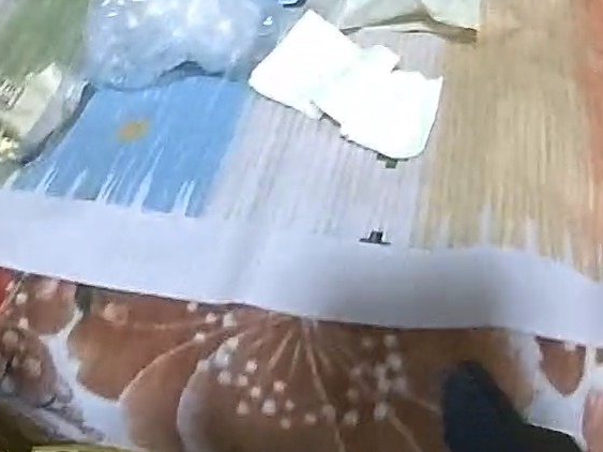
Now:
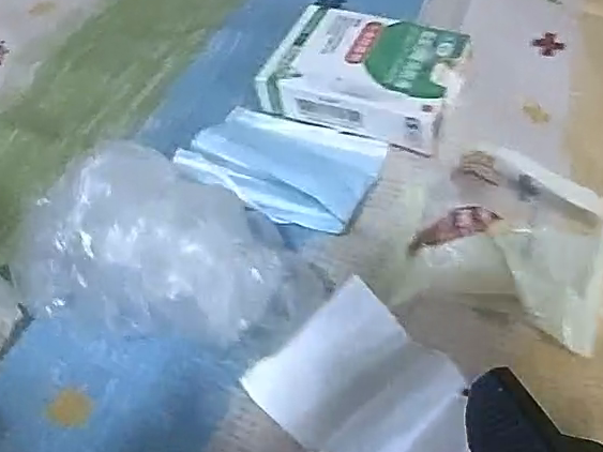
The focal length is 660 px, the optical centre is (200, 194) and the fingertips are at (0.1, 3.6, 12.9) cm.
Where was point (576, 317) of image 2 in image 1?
[465, 14]
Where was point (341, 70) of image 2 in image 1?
out of view
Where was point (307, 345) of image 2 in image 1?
[289, 53]
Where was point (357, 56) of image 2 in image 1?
out of view
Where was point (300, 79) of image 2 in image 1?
out of view
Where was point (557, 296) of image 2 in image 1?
[449, 4]
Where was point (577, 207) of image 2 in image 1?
out of view
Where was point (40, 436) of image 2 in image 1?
[116, 150]
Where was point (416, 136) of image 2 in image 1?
out of view
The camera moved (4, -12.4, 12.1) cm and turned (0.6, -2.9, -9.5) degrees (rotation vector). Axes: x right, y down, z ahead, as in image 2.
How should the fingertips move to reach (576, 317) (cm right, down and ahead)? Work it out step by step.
Same point in image 1: (465, 14)
Lens distortion: too large to triangulate
Depth by eye ≈ 22.6 cm
Right of the camera ≈ 14.8 cm
Down from the camera ≈ 4.9 cm
From the fingertips = (right, down, depth) - fingertips = (14.8, 4.9, 22.6) - (0.1, 3.6, 12.9) = (14.7, 1.3, 9.7) cm
Between the fingers? no
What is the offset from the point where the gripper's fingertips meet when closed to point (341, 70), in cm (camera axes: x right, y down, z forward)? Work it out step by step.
Same point in image 1: out of view, so can't triangulate
Depth by eye ≈ 33.0 cm
Right of the camera ≈ 7.2 cm
Down from the camera ≈ -6.4 cm
From the fingertips = (right, down, depth) - fingertips = (7.2, -6.4, 33.0) - (0.1, 3.6, 12.9) = (7.1, -10.0, 20.1) cm
Between the fingers? no
